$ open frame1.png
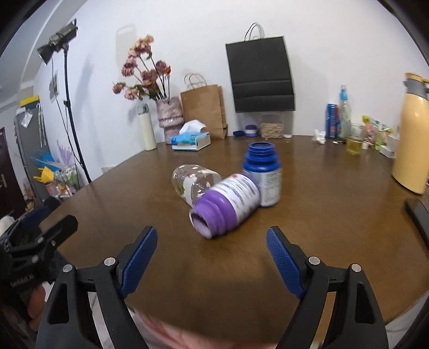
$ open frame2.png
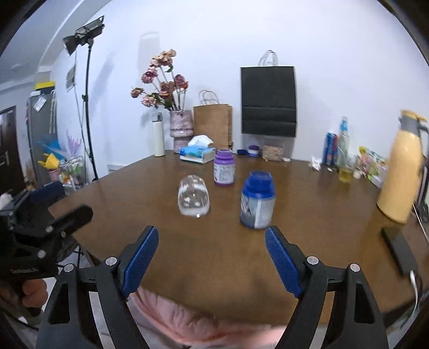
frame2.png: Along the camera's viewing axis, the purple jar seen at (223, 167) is 0.454 meters out.
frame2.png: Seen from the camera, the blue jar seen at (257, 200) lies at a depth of 0.268 meters.
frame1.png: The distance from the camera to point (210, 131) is 0.749 meters.
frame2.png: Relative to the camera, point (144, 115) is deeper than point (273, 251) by 0.898 meters.
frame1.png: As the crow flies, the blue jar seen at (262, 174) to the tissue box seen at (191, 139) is 0.420 meters.
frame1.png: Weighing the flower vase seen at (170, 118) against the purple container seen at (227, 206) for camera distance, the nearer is the purple container.
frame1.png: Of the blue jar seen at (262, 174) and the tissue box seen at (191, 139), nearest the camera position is the blue jar.
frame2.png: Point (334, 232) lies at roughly 0.257 meters from the camera.
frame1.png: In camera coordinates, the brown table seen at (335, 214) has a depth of 0.208 meters.
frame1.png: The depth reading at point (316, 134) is 0.542 meters.
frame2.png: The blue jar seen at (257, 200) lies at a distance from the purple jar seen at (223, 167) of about 0.204 meters.
